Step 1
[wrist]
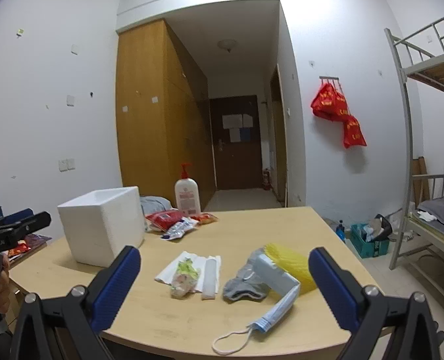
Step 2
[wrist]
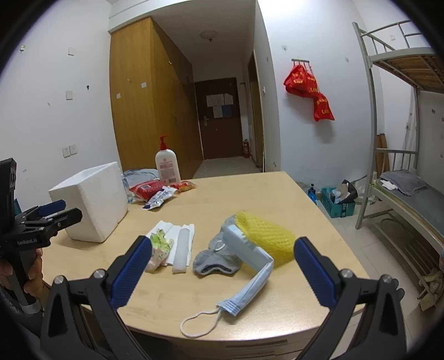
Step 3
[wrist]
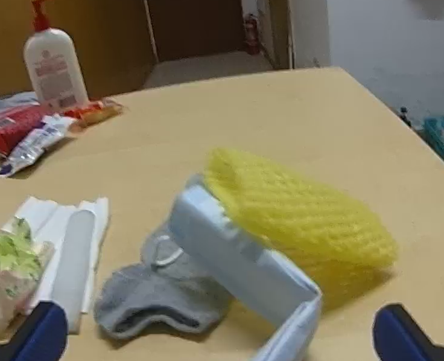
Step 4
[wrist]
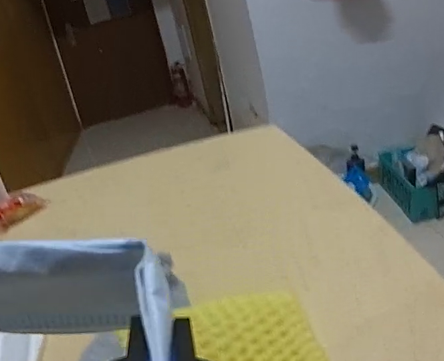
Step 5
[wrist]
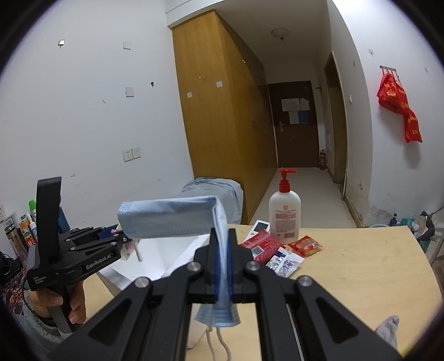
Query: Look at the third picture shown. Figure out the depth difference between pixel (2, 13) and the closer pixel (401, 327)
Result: Just about 1.39 m.
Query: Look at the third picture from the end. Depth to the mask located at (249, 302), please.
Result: The camera is 0.19 m from the mask located at (249, 302).
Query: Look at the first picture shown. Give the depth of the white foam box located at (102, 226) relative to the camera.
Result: The depth is 0.38 m.
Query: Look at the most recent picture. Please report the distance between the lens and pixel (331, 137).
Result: It's 2.59 m away.
